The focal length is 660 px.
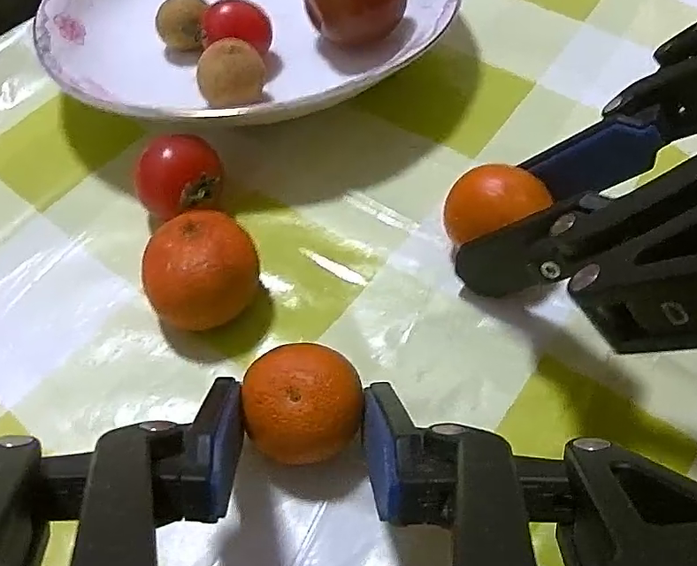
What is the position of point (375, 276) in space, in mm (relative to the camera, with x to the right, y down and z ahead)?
(8, -2, 200)

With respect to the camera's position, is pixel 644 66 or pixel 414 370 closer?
pixel 414 370

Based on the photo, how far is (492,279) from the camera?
0.599 ft

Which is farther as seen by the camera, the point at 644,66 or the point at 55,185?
the point at 644,66

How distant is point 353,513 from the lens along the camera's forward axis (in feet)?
0.51

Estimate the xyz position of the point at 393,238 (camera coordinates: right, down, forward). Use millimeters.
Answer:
(14, -14, 208)

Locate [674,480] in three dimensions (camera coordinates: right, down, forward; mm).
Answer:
(47, 29, 84)

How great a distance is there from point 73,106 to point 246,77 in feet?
0.28

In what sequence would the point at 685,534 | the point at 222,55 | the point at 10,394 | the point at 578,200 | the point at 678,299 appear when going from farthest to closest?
the point at 222,55 > the point at 10,394 > the point at 578,200 > the point at 678,299 > the point at 685,534

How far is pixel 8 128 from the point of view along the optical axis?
24.4 cm

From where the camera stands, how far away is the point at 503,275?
0.18m

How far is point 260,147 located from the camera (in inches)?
9.24

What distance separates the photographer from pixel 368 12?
233 millimetres

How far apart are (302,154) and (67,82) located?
89 millimetres

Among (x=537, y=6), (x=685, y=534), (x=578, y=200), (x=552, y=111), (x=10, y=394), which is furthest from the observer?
(x=537, y=6)

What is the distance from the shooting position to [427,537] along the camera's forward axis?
0.15 m

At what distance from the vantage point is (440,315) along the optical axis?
0.626 feet

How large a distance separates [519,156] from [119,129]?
0.15 metres

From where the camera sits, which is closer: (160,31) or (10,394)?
(10,394)

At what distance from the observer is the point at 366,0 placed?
23.1 centimetres

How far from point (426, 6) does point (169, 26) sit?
4.18 inches

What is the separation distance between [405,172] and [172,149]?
0.08 m
